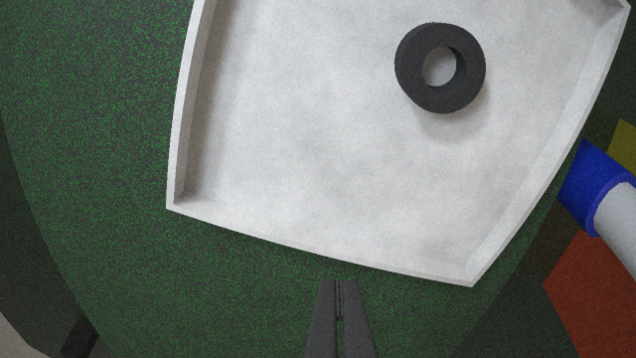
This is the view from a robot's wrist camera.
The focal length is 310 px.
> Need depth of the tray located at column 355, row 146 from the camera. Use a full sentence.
The distance from the camera to the tray located at column 355, row 146 is 9 inches.
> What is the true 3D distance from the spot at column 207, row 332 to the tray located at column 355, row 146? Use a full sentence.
Between the spot at column 207, row 332 and the tray located at column 355, row 146, the distance is 13 inches.
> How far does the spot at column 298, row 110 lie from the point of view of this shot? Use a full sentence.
The scene depth at the spot at column 298, row 110 is 9 inches.
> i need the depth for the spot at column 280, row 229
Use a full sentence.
Seen from the camera, the spot at column 280, row 229 lies at a depth of 10 inches.
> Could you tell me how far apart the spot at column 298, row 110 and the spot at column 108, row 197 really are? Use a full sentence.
A string stretched from the spot at column 298, row 110 to the spot at column 108, row 197 would measure 9 inches.
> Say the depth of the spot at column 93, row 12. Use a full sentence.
The distance from the camera to the spot at column 93, row 12 comes out to 7 inches.
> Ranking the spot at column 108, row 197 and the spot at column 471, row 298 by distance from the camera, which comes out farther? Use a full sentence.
Between the spot at column 108, row 197 and the spot at column 471, row 298, the more distant from the lens is the spot at column 471, row 298.
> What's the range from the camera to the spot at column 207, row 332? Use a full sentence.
The estimated depth of the spot at column 207, row 332 from the camera is 15 inches.
